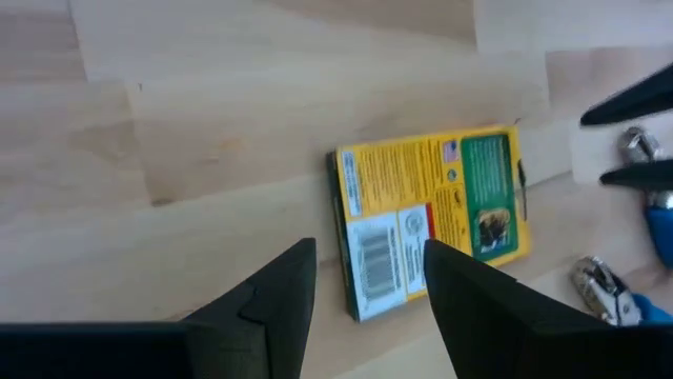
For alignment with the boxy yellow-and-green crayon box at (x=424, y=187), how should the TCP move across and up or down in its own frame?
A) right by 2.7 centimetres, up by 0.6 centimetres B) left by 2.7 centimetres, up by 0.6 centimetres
A
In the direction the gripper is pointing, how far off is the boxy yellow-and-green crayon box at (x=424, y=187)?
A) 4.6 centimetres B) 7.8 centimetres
A
